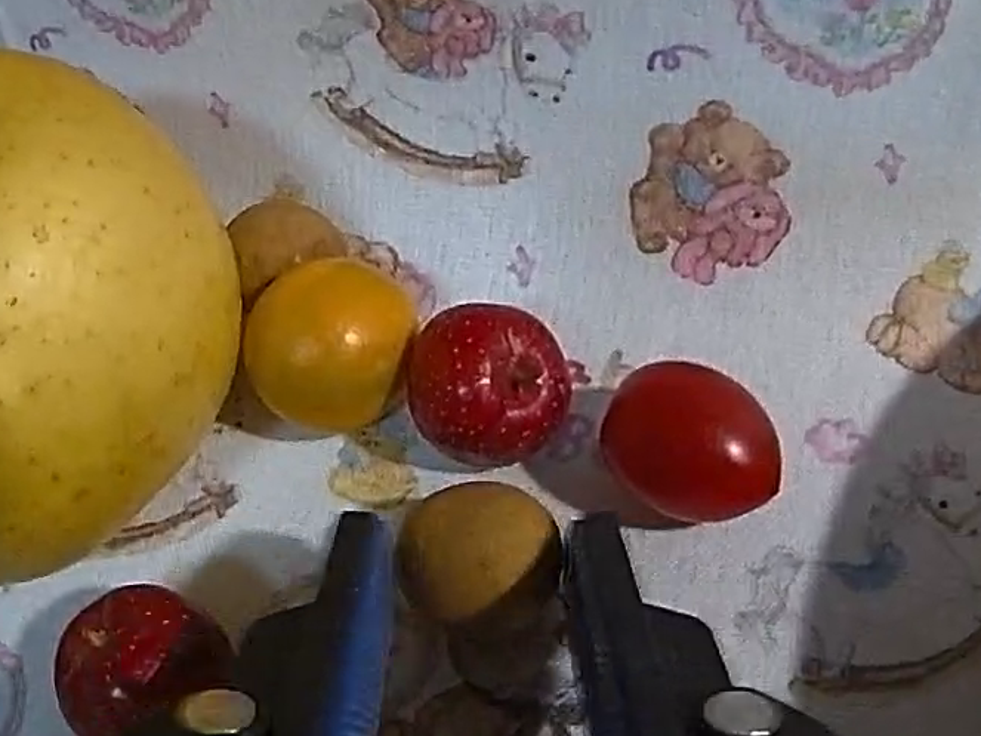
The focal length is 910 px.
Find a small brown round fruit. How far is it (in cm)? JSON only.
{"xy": [477, 566], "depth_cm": 11.7}
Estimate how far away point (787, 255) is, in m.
0.162
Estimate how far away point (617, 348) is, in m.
0.162
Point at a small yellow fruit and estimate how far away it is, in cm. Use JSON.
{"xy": [327, 342], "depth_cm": 14.3}
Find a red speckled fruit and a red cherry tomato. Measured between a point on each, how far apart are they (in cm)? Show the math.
Red speckled fruit: pixel (489, 382), depth ≈ 13.7 cm
Red cherry tomato: pixel (693, 442), depth ≈ 12.9 cm
Difference across the image ≈ 3.1 cm
Depth difference = 13.7 − 12.9 = 0.8 cm
Total distance = √(difference across the image² + depth difference²) = √(3.1² + 0.8²) = 3.2 cm
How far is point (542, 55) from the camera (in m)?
0.155
